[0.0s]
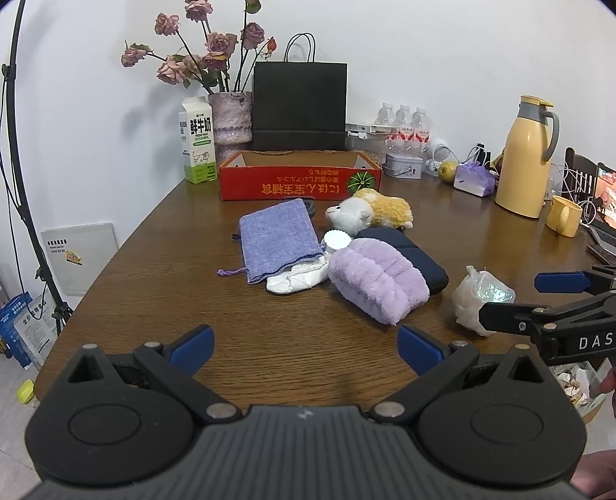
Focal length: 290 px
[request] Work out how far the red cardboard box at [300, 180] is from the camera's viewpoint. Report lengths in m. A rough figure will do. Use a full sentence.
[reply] The z-distance from the camera to the red cardboard box at [300, 180] is 0.54 meters.
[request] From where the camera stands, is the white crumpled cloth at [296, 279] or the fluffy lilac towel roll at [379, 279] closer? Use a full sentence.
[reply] Between the white crumpled cloth at [296, 279] and the fluffy lilac towel roll at [379, 279], the one more in the foreground is the fluffy lilac towel roll.
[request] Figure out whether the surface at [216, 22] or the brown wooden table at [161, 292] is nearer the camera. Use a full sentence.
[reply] The brown wooden table at [161, 292] and the surface at [216, 22] differ in depth, and the closer of them is the brown wooden table at [161, 292].
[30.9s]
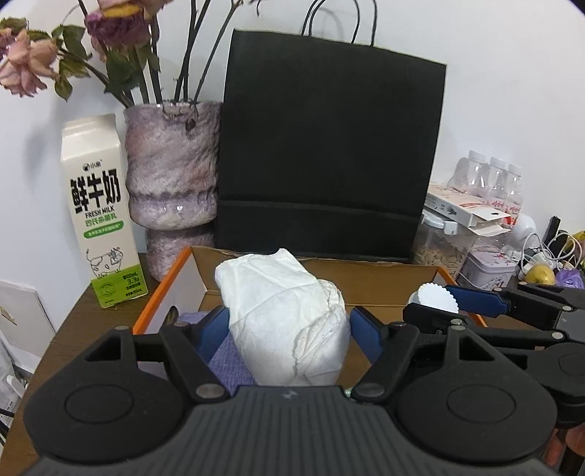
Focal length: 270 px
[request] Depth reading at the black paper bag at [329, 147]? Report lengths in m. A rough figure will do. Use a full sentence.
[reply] Measured from the camera, the black paper bag at [329, 147] is 0.28 meters away.
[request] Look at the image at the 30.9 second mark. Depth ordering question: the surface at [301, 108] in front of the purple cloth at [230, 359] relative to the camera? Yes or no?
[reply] no
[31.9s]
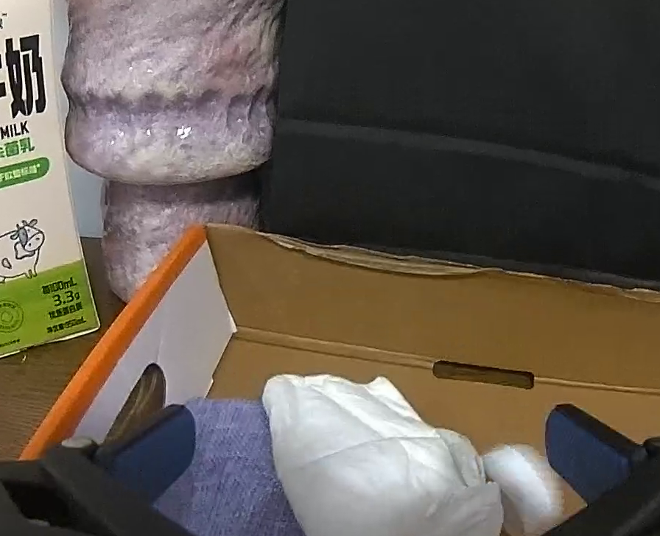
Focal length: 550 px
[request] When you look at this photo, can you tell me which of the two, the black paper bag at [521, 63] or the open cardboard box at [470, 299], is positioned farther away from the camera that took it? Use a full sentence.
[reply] Out of the black paper bag at [521, 63] and the open cardboard box at [470, 299], the one further from the camera is the open cardboard box.
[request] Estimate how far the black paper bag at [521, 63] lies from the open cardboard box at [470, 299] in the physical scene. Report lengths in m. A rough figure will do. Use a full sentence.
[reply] From the open cardboard box at [470, 299] to the black paper bag at [521, 63] it is 0.12 meters.
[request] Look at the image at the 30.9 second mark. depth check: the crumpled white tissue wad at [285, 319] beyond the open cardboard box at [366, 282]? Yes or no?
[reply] no
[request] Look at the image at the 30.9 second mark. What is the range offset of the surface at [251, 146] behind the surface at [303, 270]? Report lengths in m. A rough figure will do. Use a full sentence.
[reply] The extra depth of the surface at [251, 146] over the surface at [303, 270] is 0.10 meters.
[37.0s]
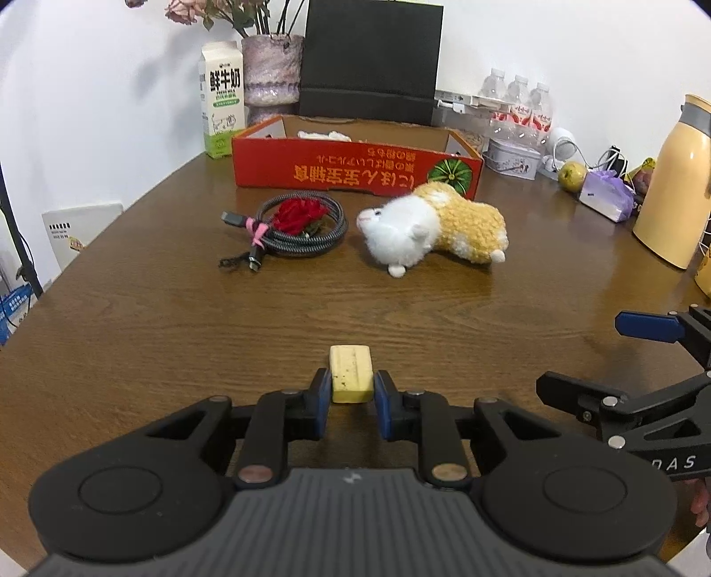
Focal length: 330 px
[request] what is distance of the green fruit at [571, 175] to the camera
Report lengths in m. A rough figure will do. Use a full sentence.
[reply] The camera depth at the green fruit at [571, 175] is 0.54 meters.
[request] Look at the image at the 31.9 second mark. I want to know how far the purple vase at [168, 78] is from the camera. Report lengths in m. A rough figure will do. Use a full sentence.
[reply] The purple vase at [168, 78] appears at a camera distance of 0.23 meters.
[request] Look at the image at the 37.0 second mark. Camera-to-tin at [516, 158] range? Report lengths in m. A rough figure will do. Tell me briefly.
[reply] The tin at [516, 158] sits 0.57 meters from the camera.
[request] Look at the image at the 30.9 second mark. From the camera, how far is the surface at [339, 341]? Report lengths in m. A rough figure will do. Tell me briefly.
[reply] The camera depth at the surface at [339, 341] is 0.13 meters.
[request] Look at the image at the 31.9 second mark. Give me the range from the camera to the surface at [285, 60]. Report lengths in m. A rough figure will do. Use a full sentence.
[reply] Looking through the camera, the surface at [285, 60] is about 0.24 meters away.
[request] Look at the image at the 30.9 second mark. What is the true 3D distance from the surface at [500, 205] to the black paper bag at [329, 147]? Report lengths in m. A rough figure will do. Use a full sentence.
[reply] Measured point to point, the surface at [500, 205] and the black paper bag at [329, 147] are 0.37 meters apart.
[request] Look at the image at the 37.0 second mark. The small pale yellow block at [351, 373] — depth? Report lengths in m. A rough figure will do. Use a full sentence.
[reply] The photo places the small pale yellow block at [351, 373] at a depth of 0.15 meters.
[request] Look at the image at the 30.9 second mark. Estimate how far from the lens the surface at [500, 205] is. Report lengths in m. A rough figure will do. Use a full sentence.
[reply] Along the camera's viewing axis, the surface at [500, 205] is 0.39 meters out.
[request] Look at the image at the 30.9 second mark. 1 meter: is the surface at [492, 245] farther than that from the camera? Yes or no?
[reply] no
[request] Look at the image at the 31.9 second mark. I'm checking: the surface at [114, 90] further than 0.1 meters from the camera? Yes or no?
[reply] yes
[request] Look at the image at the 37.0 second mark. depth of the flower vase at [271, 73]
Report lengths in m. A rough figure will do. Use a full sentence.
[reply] The camera sees the flower vase at [271, 73] at a depth of 0.49 meters.
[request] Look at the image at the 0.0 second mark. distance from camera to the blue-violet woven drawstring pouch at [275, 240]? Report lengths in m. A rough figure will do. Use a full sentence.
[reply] Measured from the camera, the blue-violet woven drawstring pouch at [275, 240] is 0.36 meters away.
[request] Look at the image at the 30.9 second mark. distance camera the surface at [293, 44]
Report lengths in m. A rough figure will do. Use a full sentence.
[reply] The camera is separated from the surface at [293, 44] by 0.23 meters.
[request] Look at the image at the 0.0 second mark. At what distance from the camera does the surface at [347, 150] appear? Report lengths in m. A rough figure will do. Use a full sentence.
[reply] Relative to the camera, the surface at [347, 150] sits at a depth of 0.77 meters.
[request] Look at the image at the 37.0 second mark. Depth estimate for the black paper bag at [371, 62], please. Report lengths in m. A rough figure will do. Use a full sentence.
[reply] The range from the camera to the black paper bag at [371, 62] is 0.49 meters.
